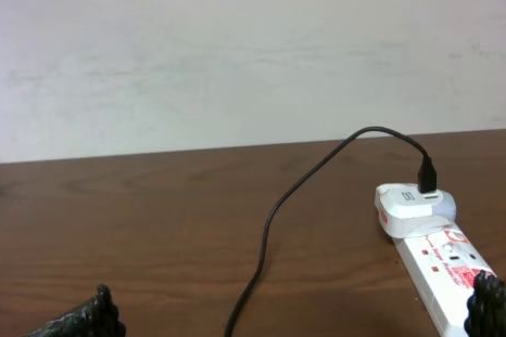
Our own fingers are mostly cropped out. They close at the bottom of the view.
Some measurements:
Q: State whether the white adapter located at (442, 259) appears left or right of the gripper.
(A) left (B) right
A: B
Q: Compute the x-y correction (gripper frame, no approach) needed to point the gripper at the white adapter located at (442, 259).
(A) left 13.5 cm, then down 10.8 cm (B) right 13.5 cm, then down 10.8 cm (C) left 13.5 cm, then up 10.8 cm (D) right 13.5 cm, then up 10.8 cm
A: B
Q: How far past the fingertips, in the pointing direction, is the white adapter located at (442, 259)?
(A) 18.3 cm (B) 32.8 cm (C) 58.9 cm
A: A
